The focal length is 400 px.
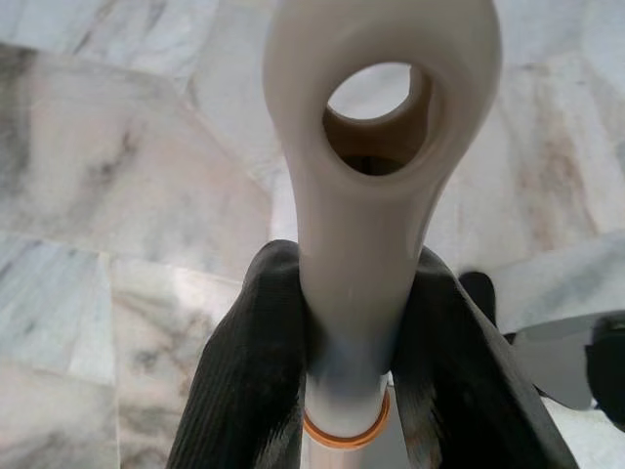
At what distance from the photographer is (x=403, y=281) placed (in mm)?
68

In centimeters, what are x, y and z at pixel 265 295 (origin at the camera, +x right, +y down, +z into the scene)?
(-0.9, 1.1, 6.5)

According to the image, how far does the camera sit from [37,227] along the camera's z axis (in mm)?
682

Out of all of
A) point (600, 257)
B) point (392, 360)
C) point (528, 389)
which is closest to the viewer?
point (528, 389)

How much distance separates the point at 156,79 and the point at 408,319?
2.477 ft

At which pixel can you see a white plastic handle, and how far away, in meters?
(355, 210), 0.058 meters

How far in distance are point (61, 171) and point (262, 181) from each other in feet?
1.188

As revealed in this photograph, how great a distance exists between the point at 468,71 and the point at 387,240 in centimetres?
3.3

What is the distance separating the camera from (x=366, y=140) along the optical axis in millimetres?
66

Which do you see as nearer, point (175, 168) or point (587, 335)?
point (587, 335)

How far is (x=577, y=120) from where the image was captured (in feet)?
2.216

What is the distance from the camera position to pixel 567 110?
67.7 cm

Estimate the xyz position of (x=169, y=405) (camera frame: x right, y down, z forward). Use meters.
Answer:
(-0.245, 0.290, 0.650)

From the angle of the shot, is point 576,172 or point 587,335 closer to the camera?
point 587,335

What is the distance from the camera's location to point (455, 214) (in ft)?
2.165

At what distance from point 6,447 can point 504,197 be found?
0.927m

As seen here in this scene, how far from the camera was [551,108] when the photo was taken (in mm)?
676

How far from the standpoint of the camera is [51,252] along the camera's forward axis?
67.7 centimetres
